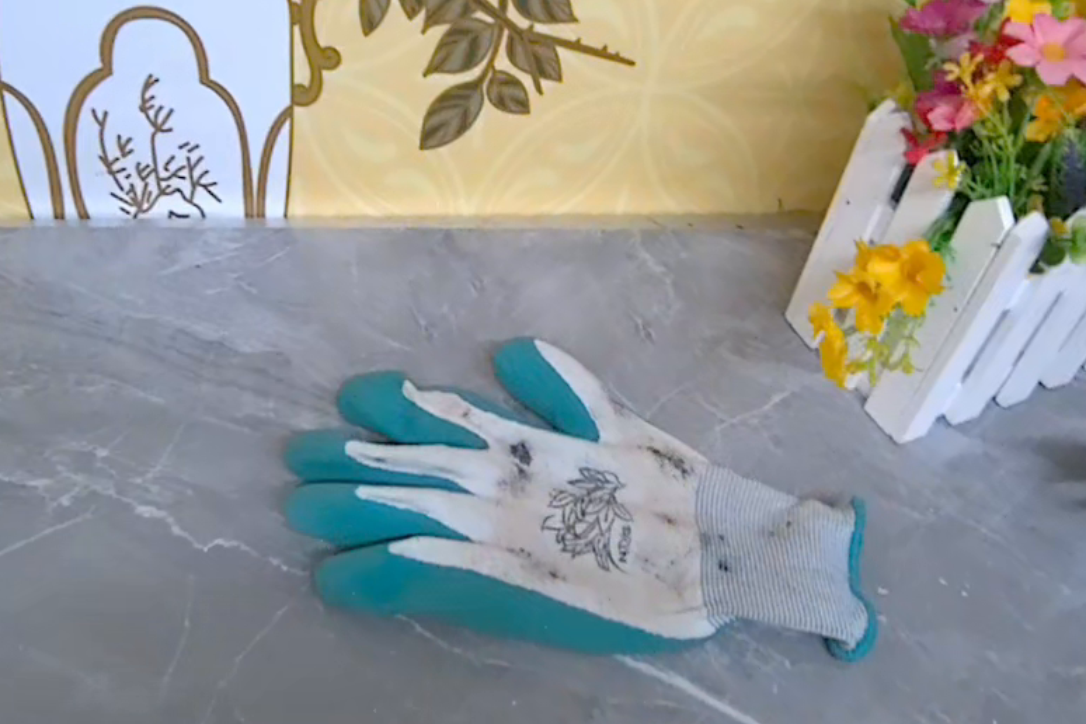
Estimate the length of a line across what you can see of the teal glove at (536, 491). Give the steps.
Real size ≈ 22.4 cm
Opposite edges: (289, 447), (861, 549)
Size in the image = √((861 − 289)² + (549 − 447)²) = 581 px
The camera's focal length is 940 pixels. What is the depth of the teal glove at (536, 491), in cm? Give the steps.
Distance = focal length × real size / size in the image = 940 × 22.4 / 581 = 36.2 cm
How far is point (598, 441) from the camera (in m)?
0.389
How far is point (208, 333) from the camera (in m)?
0.412
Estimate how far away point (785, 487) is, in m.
0.409
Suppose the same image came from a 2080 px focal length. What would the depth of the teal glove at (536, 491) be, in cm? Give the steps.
Distance = focal length × real size / size in the image = 2080 × 22.4 / 581 = 80.2 cm
